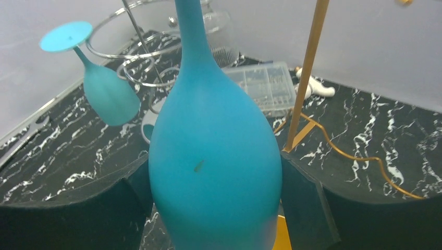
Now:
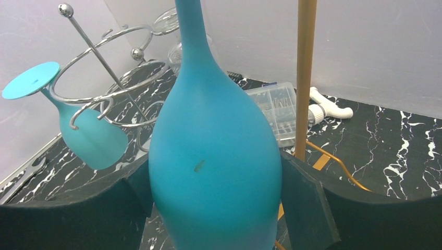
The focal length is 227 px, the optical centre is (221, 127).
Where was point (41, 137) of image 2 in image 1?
[39, 97]
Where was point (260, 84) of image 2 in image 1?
[257, 62]
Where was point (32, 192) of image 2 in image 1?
[39, 147]
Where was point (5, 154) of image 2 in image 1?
[4, 111]
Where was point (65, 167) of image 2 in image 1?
[71, 126]
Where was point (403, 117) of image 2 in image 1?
[373, 98]
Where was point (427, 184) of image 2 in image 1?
[384, 149]
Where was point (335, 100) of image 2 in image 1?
[321, 81]
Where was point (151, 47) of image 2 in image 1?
[152, 18]
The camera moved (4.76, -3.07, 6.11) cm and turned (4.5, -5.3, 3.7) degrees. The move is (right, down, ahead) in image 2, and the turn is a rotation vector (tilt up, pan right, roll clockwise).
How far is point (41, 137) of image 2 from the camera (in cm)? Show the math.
Match in image 1: (39, 97)
Lens distortion: small
With the camera's turn undone = (39, 97) rotated by (-4.5, 5.3, -3.7) degrees = (71, 127)
Parallax in x = 71 - 41 = 30 px
Pixels from centre = 71 - 221 = -150 px
Depth = (focal length · move right - pixels from centre · move ahead) / parallax = (227 · 4.76 - (-150) · 6.11) / 30 = (1080.52 - (-916.5)) / 30 = 1997.02 / 30 = 66.6 cm
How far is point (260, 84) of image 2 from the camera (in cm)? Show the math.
Match in image 1: (257, 62)
Lens distortion: small
With the camera's turn undone = (257, 62) rotated by (-4.5, 5.3, -3.7) degrees = (274, 77)
Parallax in x = 274 - 260 = 14 px
Pixels from centre = 274 - 221 = 53 px
Depth = (focal length · move right - pixels from centre · move ahead) / parallax = (227 · 4.76 - 53 · 6.11) / 14 = (1080.52 - 323.83) / 14 = 756.69 / 14 = 54.0 cm
